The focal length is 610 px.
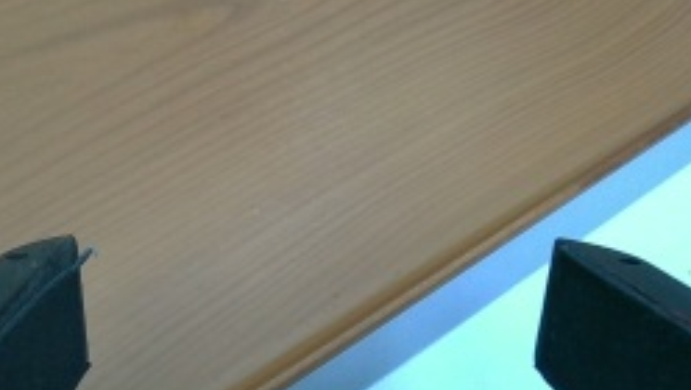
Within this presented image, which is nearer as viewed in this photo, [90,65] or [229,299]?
[229,299]

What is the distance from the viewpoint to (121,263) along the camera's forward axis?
150 mm

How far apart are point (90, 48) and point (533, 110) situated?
5.61 inches

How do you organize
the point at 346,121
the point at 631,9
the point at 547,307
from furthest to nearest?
1. the point at 631,9
2. the point at 346,121
3. the point at 547,307

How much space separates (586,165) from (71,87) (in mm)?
157

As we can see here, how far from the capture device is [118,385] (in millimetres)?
132

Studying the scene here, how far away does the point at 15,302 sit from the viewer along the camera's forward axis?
0.07 meters

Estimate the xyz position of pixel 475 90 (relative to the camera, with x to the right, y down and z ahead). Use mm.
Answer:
(40, -32, 201)

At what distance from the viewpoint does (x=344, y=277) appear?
0.513 feet

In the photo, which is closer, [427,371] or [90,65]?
[427,371]

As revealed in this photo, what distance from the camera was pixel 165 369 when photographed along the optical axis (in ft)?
0.45

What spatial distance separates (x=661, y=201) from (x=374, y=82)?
0.09 m

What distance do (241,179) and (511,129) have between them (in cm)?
8.3

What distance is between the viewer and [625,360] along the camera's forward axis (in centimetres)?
8.5

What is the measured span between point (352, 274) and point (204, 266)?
38 millimetres

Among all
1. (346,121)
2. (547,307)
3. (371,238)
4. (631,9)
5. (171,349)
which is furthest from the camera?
(631,9)

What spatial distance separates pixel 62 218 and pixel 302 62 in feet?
0.30

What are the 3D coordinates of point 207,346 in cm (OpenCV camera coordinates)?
(-3.3, 3.6, 14.0)

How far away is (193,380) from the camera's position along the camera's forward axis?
135 millimetres

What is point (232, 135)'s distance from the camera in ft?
0.59

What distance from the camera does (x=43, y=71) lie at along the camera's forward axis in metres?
0.18

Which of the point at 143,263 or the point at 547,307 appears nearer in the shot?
the point at 547,307

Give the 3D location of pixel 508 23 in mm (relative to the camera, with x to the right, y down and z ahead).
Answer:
(54, -58, 222)
